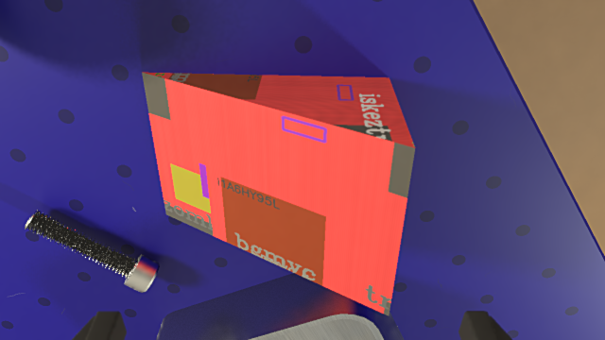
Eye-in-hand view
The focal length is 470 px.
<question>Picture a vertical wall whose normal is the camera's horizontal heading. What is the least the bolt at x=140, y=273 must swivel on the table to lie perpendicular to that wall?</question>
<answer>about 57 degrees</answer>
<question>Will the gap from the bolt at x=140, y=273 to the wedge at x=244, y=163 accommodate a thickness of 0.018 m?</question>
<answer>yes</answer>
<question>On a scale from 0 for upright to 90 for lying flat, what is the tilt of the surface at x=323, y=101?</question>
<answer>about 0 degrees</answer>
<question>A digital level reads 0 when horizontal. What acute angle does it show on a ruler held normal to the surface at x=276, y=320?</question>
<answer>about 0 degrees</answer>
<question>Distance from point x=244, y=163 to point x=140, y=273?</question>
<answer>about 0.137 m</answer>
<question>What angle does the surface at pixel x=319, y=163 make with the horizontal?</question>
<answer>about 30 degrees</answer>
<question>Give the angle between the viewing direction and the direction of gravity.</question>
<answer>about 31 degrees</answer>
